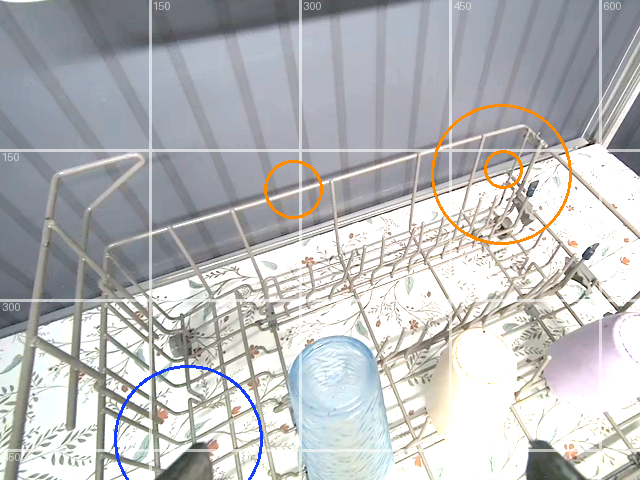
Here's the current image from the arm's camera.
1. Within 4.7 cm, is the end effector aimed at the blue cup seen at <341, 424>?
no
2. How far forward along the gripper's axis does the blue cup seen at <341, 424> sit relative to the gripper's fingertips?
roughly 10.4 cm
